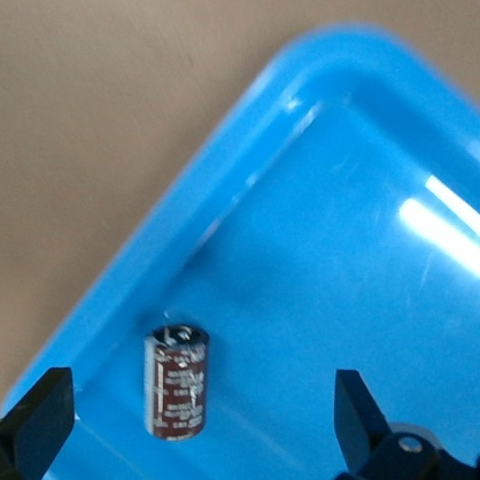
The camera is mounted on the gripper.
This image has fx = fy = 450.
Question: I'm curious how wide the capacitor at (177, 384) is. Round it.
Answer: 3 cm.

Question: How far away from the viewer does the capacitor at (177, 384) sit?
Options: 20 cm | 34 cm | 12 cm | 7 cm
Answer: 20 cm

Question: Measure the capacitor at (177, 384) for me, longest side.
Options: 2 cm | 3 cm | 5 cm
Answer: 5 cm

